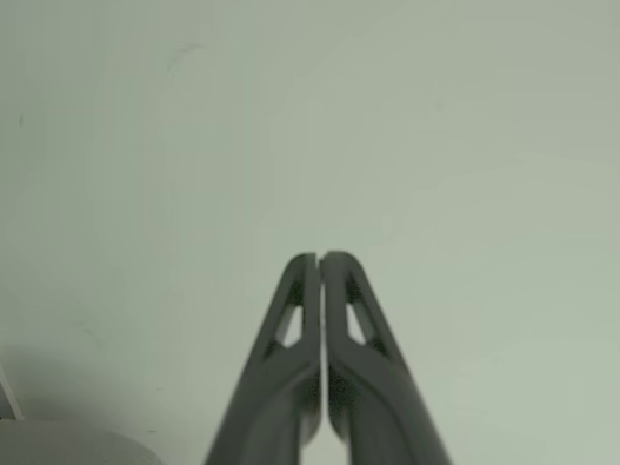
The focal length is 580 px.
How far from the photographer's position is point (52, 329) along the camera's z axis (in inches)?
29.00

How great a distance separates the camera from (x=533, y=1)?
1.669 feet

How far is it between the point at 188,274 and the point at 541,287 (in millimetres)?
416

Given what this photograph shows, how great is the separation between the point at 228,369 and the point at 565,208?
0.458 metres

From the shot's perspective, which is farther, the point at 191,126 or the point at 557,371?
the point at 557,371

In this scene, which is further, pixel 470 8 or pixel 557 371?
pixel 557 371

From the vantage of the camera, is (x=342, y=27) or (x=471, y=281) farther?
(x=471, y=281)

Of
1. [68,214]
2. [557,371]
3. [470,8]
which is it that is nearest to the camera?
[470,8]

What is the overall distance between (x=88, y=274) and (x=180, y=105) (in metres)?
0.252

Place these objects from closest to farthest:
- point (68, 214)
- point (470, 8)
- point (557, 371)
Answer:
point (470, 8) → point (68, 214) → point (557, 371)

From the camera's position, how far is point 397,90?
1.823 feet

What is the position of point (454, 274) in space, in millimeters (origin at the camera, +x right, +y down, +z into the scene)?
(170, 49, 676)

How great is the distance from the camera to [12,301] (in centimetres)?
71.3

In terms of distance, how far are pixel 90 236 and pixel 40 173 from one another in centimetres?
8.8

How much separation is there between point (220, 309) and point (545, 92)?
43.6 centimetres

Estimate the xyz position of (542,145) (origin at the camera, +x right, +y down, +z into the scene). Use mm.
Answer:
(237, -89, 583)

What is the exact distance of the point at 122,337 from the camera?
0.740 metres

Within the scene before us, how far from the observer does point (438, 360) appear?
752 millimetres

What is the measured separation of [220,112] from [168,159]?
0.257 ft

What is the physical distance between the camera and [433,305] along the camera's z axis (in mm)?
701

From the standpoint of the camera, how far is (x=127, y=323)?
729 mm

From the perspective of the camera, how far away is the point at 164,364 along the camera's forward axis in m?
0.765

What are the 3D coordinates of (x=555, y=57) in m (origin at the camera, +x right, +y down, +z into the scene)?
(0.230, -0.164, 0.534)
